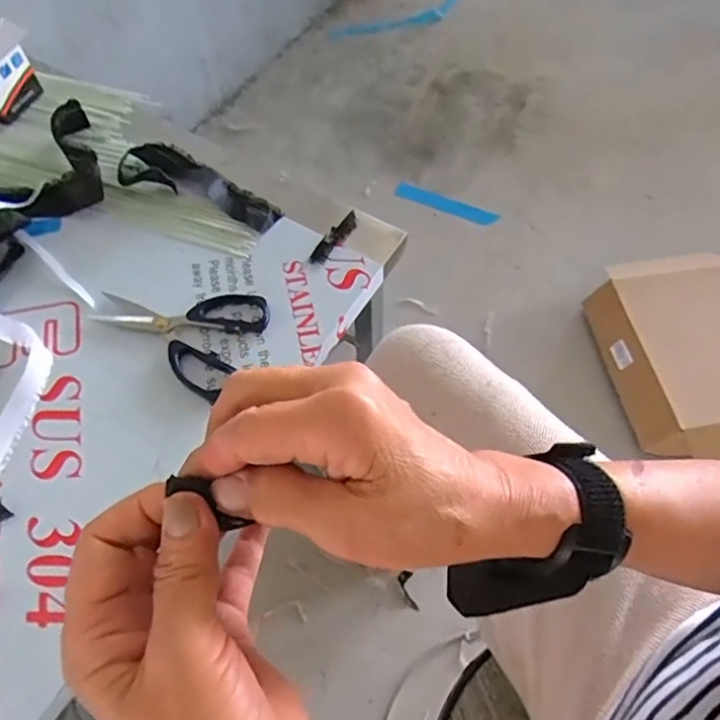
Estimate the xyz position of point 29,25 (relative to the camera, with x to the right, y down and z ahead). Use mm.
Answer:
(-578, -585, 1023)

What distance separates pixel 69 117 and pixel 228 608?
69.7cm

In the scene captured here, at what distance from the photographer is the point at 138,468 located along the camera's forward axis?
54.6cm

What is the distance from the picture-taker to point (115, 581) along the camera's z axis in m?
0.226

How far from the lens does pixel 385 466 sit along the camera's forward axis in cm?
21.7

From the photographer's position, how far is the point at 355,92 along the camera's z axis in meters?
1.481

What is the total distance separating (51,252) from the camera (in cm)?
66.7

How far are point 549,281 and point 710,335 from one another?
0.307 m

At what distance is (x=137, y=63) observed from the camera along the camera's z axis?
120.0 centimetres

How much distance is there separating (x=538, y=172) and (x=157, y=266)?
1.001m

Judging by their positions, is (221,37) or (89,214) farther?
(221,37)

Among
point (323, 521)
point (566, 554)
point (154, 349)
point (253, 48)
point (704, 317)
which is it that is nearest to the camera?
point (323, 521)

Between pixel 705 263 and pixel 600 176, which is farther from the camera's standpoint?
pixel 600 176

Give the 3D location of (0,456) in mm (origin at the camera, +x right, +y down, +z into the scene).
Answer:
(-336, 90, 551)

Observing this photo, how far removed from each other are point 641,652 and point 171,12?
4.423 feet

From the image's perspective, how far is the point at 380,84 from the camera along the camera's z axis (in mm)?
1480

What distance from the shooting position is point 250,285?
643 mm

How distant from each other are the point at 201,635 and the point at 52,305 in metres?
0.529

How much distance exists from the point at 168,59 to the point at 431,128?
1.990 ft

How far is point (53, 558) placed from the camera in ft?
1.665

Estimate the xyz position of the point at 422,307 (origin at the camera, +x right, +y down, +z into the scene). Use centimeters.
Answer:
(12.3, -10.3, 116.0)

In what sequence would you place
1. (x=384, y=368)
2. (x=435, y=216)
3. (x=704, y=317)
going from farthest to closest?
(x=435, y=216) > (x=704, y=317) > (x=384, y=368)

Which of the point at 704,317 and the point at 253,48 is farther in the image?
the point at 253,48
